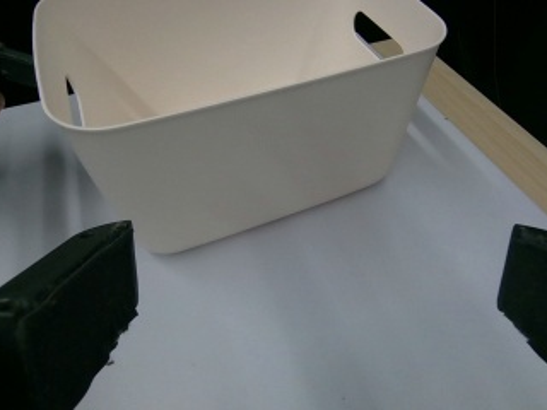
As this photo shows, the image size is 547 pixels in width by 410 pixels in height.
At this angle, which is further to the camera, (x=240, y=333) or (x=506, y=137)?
(x=506, y=137)

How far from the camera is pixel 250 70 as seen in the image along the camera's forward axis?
399 millimetres

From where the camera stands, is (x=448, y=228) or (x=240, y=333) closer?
(x=240, y=333)

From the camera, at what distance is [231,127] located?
21.8 centimetres

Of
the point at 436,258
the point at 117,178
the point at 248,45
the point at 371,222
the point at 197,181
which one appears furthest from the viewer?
the point at 248,45

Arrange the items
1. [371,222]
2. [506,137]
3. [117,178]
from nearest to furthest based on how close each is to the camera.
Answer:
[117,178] < [371,222] < [506,137]

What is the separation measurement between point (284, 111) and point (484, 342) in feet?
0.712

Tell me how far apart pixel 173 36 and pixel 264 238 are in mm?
204

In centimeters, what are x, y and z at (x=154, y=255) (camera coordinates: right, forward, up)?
(-9.9, 31.3, -4.2)

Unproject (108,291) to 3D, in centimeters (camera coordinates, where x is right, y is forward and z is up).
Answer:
(-3.4, 7.7, -1.8)

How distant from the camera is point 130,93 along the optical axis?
0.364 metres

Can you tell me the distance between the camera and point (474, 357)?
258 millimetres

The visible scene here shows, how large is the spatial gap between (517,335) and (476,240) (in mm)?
82

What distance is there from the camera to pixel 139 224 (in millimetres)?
264

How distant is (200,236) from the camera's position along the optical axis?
296 mm

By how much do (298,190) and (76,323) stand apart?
24.1 cm

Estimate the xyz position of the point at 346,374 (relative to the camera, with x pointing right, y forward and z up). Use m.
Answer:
(0.050, 0.253, -0.117)

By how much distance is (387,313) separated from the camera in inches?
10.99

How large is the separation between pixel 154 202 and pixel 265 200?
85mm

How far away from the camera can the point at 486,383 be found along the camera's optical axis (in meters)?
0.248

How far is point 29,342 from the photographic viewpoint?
0.056 meters

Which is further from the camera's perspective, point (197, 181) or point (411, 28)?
point (411, 28)

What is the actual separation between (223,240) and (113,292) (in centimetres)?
24.2
